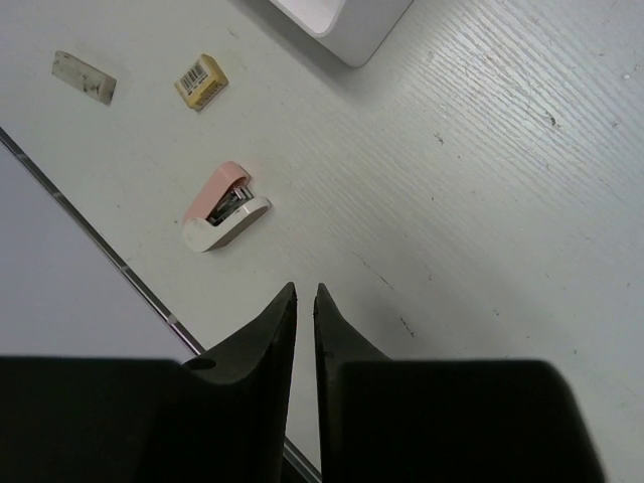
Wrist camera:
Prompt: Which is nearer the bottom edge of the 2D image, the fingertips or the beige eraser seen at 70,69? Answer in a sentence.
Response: The fingertips are nearer the bottom of the 2D image than the beige eraser seen at 70,69.

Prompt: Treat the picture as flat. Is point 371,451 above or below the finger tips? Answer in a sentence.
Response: In the picture, point 371,451 is below the finger tips.

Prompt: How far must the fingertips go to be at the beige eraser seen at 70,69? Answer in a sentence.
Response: The gap between the jaw tips and the beige eraser seen at 70,69 is about 300 millimetres.

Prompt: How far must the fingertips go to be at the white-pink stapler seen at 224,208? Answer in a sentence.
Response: The gap between the jaw tips and the white-pink stapler seen at 224,208 is about 151 millimetres.

